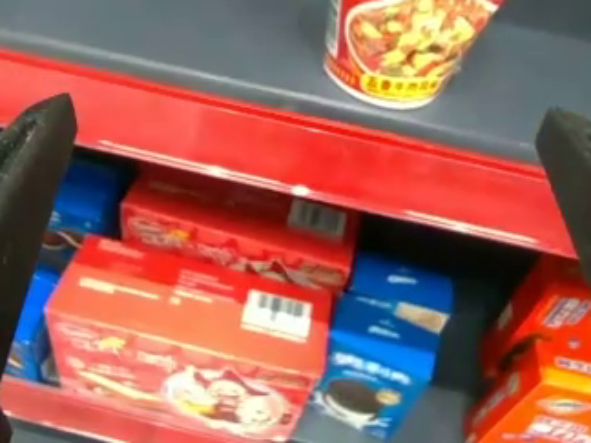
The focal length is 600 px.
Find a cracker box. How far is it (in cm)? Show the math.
Location: (188, 338)
Edges: (46, 310), (319, 375)
Size in pixels = √((319 − 46)² + (375 − 310)²) = 281 px
Real size ≈ 23.2 cm
Distance from the camera = focal length × real size ÷ size in pixels = 600 × 23.2 ÷ 281 = 49.5 cm
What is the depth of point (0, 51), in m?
0.302
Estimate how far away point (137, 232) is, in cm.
59.6
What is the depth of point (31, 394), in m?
0.587
